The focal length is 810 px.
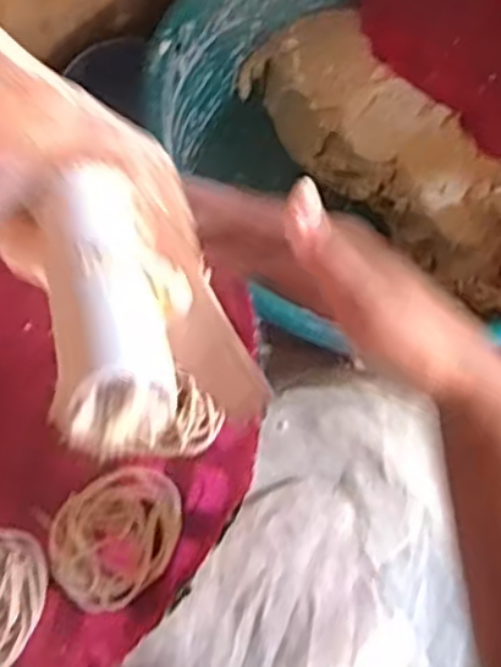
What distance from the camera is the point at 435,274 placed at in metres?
0.828

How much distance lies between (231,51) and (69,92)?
60.2 cm

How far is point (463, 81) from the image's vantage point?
0.794 meters

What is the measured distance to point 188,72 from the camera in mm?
770

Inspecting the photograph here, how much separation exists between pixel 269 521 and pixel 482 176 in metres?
0.379

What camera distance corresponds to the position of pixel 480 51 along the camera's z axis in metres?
0.770

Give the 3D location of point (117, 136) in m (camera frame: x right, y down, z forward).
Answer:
(-0.049, -0.072, 0.288)

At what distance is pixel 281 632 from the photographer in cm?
60.2

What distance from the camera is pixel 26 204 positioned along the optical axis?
0.291 m

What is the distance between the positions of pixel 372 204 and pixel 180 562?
0.461 metres

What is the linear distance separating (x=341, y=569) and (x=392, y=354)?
305 millimetres

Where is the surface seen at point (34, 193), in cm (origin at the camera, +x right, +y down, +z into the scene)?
(-7.9, -5.1, 28.9)

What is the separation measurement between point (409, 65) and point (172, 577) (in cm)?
55.4

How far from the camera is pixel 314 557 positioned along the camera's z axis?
2.012 feet

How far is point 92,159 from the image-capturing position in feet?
0.948

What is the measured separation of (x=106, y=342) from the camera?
0.232 meters

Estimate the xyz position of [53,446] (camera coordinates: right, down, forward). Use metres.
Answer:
(-0.122, 0.066, 0.521)

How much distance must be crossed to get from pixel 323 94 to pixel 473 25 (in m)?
0.161
